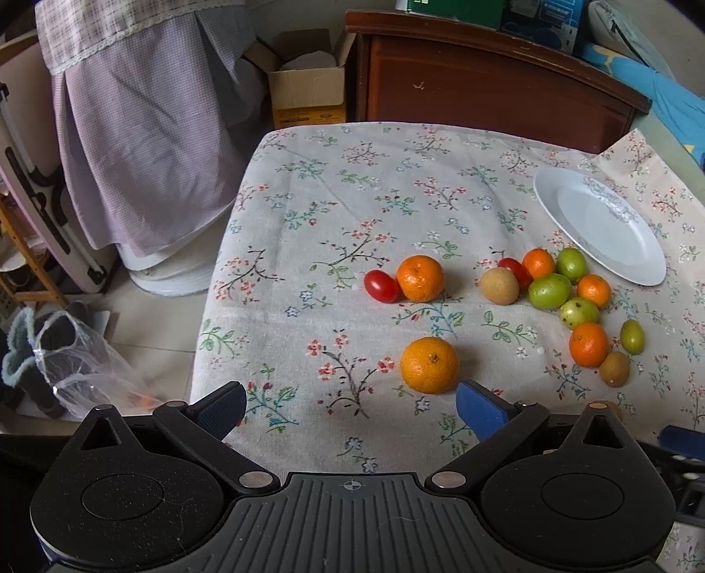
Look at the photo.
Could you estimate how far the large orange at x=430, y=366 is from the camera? 17.5cm
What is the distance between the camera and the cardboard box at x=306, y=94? 46.2cm
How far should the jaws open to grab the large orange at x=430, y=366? 3.5cm
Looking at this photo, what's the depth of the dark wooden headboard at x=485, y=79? 33.4cm
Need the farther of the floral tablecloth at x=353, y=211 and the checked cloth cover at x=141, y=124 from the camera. the checked cloth cover
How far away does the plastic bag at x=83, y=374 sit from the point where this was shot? 38.4cm
